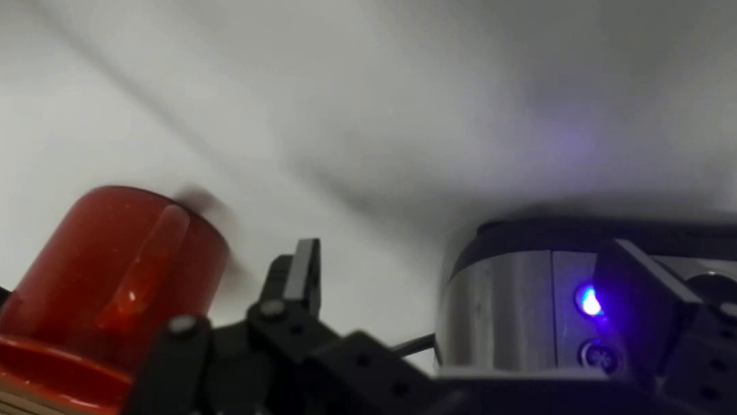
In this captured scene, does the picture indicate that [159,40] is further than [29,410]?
No

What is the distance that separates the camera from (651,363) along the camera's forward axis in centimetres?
13.2

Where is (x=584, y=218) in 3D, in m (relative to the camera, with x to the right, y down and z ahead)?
(0.082, 0.004, 0.193)

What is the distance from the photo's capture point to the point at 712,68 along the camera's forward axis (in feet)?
0.447

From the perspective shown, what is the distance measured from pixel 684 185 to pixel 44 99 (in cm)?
23.9

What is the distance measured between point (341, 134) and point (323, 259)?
0.091 metres

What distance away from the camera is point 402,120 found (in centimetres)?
17.1

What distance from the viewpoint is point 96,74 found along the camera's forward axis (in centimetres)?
18.1

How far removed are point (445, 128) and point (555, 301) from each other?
0.068m

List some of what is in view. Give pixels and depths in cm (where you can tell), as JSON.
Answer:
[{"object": "snowflake button", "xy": [600, 357]}, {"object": "red cup", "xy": [115, 275], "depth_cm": 20.5}, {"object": "toaster", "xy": [497, 310], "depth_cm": 17.3}]

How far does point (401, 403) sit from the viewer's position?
0.082m

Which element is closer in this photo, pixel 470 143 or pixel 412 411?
pixel 412 411

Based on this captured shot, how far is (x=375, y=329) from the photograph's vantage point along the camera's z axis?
0.313 meters

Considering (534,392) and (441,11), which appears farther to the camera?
(441,11)

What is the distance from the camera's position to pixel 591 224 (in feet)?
0.613

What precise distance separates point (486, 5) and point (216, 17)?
80mm

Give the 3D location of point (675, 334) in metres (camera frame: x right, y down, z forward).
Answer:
(0.074, 0.031, 0.123)

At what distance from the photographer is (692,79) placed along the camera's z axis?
13.9 cm
